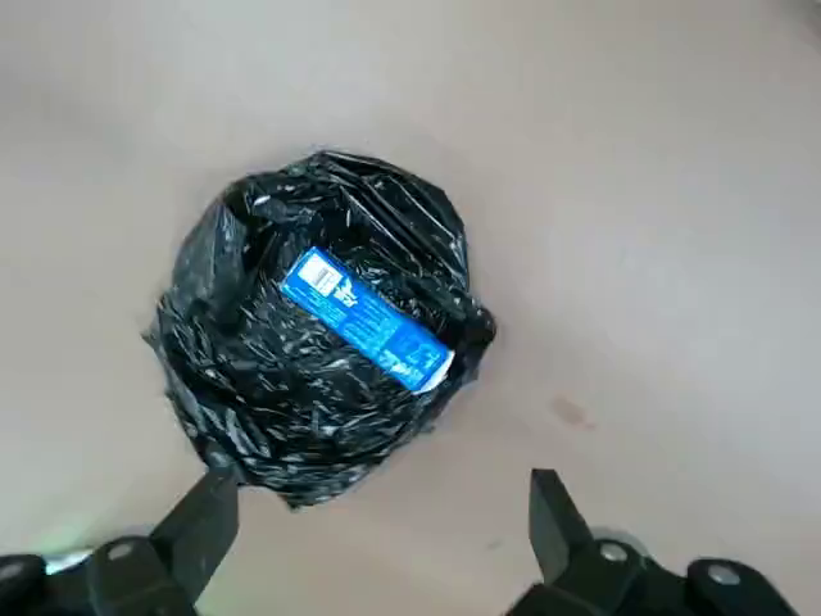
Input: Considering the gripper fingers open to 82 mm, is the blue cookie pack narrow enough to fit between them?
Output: Yes
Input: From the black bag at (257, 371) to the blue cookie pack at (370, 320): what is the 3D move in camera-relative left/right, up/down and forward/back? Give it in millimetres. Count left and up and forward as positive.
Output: -134, 59, -74
